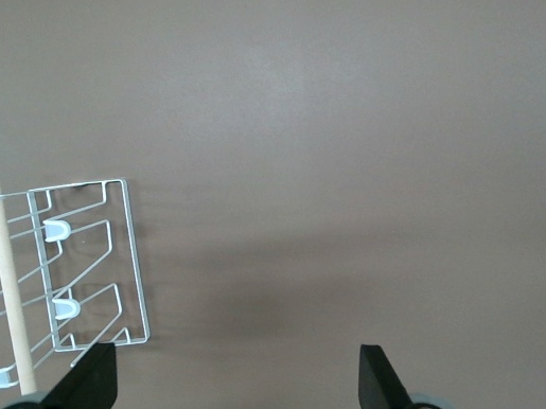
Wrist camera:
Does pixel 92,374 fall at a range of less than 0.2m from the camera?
Yes.

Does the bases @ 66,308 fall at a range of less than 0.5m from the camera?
Yes.

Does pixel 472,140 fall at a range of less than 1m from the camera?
Yes.

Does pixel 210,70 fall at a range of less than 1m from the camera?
Yes.

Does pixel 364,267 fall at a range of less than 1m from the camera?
Yes.

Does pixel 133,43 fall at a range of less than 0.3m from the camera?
No.

